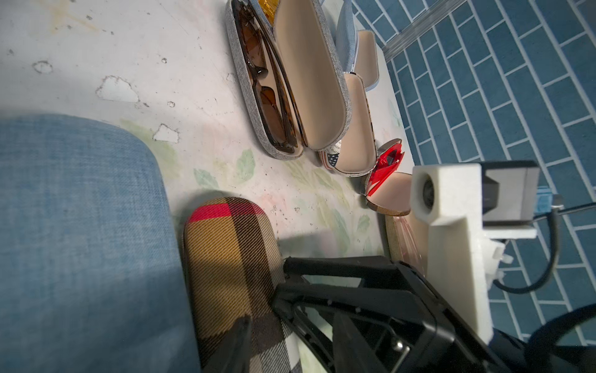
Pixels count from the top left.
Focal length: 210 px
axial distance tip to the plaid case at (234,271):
1 inch.
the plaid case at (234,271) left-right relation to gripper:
Left.
